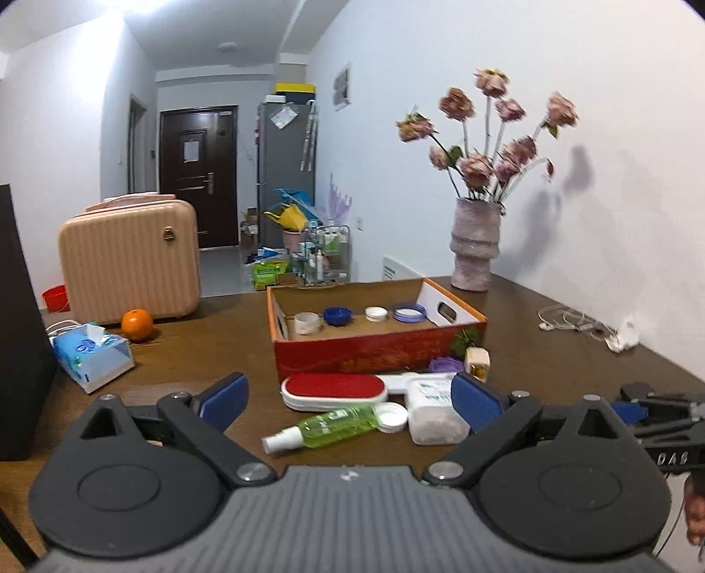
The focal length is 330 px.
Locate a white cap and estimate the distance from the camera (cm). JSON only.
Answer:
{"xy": [392, 417], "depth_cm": 36.4}

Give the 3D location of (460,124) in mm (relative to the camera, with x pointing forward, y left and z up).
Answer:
(1095, -418, 649)

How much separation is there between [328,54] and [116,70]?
2.020 metres

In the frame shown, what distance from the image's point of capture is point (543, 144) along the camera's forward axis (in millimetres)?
754

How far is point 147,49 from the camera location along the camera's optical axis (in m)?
2.457

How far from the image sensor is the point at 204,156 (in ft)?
13.674

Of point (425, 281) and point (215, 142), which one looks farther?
point (215, 142)

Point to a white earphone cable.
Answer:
(573,324)

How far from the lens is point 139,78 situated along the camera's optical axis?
258.8 centimetres

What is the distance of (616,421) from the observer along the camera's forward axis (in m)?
0.064

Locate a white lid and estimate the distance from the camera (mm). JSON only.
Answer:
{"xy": [377, 314], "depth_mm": 643}

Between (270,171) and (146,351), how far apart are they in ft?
9.317

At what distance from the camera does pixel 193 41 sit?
2.582 m

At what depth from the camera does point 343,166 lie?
2.397m

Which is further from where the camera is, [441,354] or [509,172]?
[509,172]

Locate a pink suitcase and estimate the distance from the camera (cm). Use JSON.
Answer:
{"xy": [130, 260], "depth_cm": 53.1}

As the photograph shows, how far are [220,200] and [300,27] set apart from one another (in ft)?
9.145

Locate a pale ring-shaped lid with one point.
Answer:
[409,312]

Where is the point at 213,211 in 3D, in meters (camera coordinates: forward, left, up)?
(4.485, 2.032, 1.211)

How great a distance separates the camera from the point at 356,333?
0.600 meters

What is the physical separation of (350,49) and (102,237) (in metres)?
2.328

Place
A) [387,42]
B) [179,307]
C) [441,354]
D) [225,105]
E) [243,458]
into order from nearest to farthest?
[243,458], [441,354], [179,307], [387,42], [225,105]

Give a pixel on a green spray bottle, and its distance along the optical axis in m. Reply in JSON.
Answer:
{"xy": [326, 426], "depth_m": 0.329}
